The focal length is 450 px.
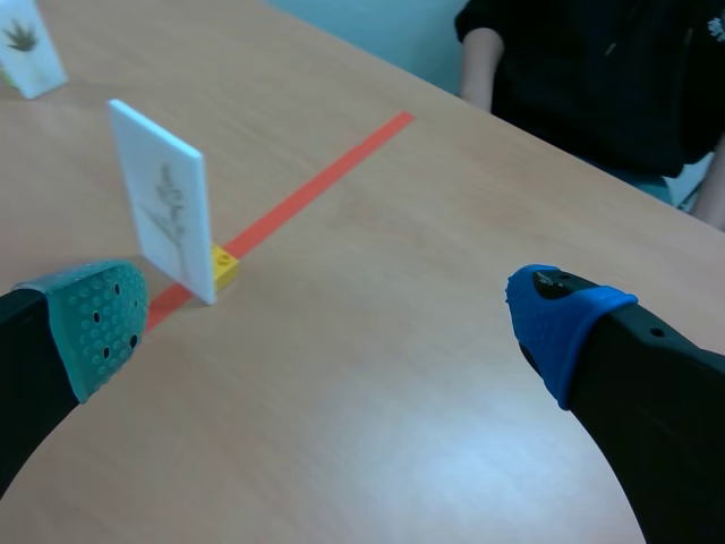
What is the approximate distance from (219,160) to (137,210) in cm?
15.1

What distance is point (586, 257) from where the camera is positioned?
1.568 feet

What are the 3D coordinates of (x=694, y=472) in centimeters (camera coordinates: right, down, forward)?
(4.7, 3.0, 6.4)

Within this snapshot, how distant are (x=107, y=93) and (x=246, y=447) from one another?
431 mm

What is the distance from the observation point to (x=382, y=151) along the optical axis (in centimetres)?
52.3

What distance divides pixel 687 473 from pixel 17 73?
60.0cm

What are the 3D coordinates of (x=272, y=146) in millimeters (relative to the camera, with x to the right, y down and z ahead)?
(-108, -137, 493)

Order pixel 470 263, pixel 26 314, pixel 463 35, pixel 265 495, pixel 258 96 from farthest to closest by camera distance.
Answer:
pixel 463 35 → pixel 258 96 → pixel 470 263 → pixel 265 495 → pixel 26 314

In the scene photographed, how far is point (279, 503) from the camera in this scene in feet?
0.932

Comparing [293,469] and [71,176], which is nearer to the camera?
[293,469]

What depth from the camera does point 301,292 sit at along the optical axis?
1.260 feet

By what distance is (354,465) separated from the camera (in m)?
0.308

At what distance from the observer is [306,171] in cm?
47.8

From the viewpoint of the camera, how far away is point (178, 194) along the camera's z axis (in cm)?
28.2

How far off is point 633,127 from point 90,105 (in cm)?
75.4

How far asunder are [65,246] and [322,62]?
414mm

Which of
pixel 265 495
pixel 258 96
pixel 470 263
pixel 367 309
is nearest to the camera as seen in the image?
pixel 265 495

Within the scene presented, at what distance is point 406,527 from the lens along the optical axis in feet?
0.951

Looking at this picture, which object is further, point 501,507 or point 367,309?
point 367,309

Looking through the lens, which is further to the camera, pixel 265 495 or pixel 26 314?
pixel 265 495

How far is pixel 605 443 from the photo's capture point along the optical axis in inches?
3.31

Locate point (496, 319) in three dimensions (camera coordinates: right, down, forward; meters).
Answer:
(0.117, 0.045, 0.408)

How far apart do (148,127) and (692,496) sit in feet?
0.944
